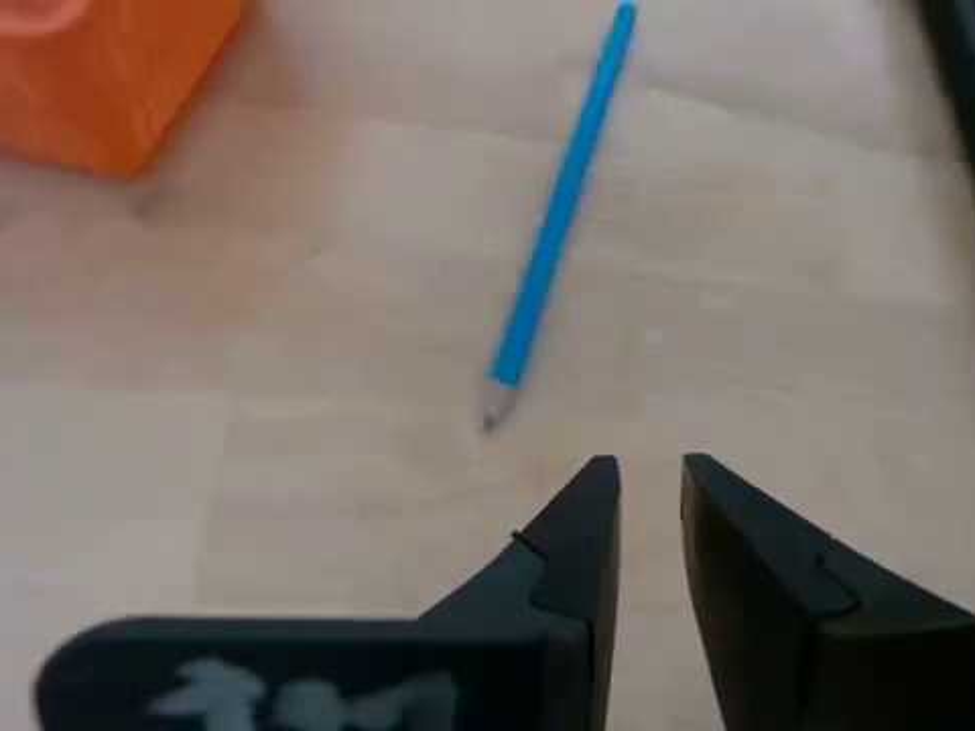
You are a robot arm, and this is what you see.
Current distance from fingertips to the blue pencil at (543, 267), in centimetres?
10.2 cm

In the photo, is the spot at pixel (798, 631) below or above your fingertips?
below

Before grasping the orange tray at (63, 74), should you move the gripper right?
no

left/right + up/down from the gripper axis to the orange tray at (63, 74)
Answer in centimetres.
12.0 cm left; 6.6 cm up

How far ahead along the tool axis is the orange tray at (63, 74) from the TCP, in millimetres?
53 mm

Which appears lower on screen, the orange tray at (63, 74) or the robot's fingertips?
the robot's fingertips

